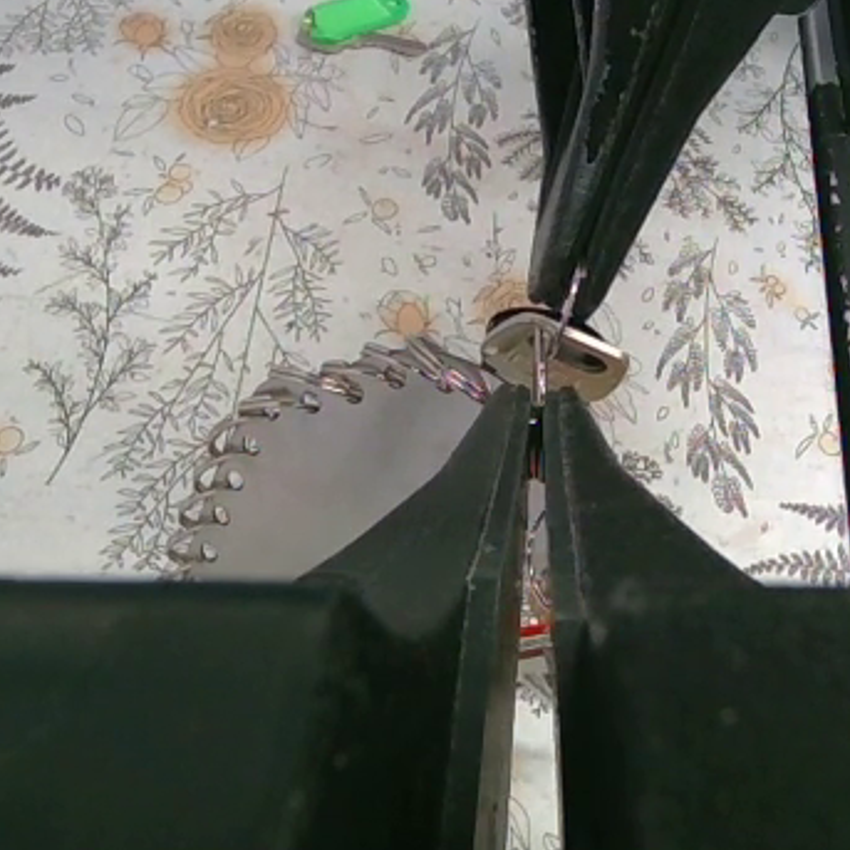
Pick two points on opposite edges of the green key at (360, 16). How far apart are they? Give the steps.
Actual size ≈ 4.8 cm
Endpoints: (305, 31), (410, 3)
Size in the image = sqrt((410 - 305)^2 + (31 - 3)^2) = 109 px
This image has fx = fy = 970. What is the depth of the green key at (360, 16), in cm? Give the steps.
Distance from the camera = focal length * actual size / size in the image = 970 * 4.8 / 109 = 42.7 cm
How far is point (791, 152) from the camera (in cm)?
40.0
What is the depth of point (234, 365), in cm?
30.9
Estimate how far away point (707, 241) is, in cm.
36.6
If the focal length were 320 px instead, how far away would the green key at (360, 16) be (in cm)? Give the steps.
Distance from the camera = focal length * actual size / size in the image = 320 * 4.8 / 109 = 14.1 cm
